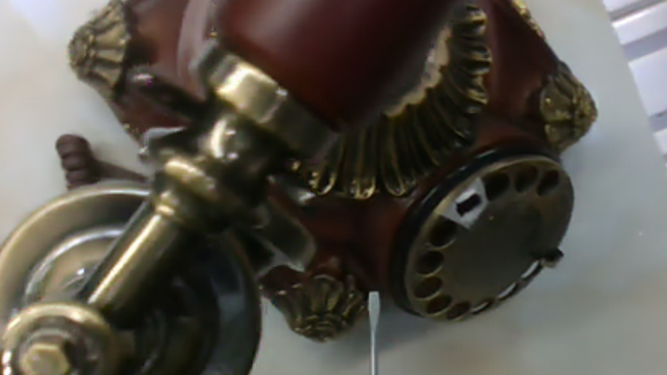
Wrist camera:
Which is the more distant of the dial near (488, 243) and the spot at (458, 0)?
dial near (488, 243)
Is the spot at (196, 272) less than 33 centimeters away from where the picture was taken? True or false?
True
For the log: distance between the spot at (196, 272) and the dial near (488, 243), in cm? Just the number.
16.1
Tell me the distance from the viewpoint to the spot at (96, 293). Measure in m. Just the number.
0.127
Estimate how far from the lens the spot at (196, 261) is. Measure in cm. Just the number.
15.1
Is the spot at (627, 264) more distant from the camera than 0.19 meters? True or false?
True
